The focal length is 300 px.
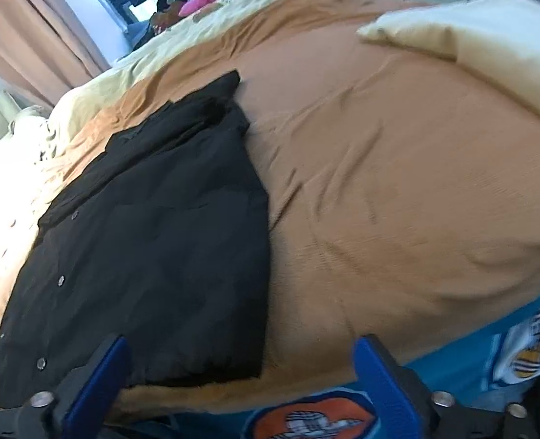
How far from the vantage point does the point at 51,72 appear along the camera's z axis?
135.4 cm

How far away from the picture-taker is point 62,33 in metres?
1.218

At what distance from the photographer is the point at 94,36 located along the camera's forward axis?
1337 mm

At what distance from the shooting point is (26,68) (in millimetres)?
1270

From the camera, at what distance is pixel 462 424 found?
0.173ft

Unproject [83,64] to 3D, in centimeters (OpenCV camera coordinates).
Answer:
(-103.9, -94.2, 138.5)

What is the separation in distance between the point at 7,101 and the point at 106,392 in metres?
2.082

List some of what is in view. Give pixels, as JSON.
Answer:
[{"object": "shirt", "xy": [157, 241]}, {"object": "cream pillow", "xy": [513, 55]}]

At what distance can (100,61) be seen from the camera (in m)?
1.402

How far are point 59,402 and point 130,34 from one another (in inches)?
95.52

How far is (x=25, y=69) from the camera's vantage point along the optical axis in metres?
1.271

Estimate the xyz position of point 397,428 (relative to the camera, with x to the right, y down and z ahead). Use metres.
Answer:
(0.038, 0.056, 0.066)

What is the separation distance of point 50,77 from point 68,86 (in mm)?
145

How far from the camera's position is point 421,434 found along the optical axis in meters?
0.054
